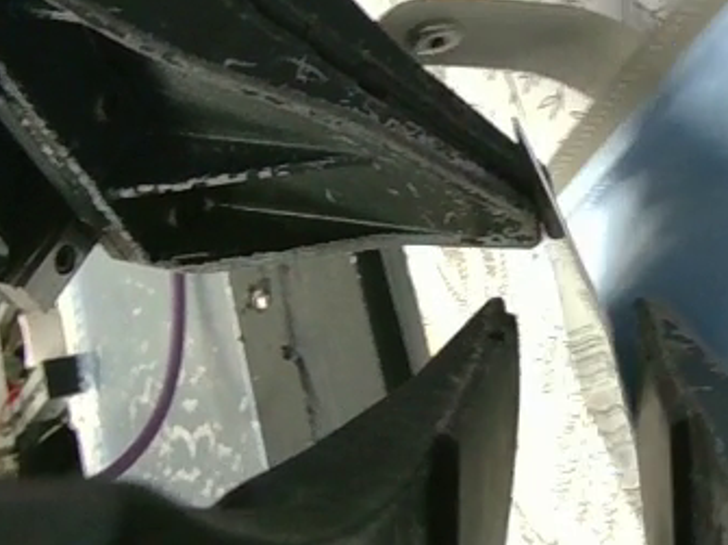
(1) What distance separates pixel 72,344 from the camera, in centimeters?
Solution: roughly 79.8cm
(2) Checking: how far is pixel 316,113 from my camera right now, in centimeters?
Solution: roughly 16.1cm
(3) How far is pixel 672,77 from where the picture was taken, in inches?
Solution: roughly 6.5in
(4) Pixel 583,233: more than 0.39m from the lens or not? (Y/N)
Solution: N
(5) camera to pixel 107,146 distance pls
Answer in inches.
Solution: roughly 7.1in
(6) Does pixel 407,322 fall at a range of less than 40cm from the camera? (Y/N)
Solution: Y
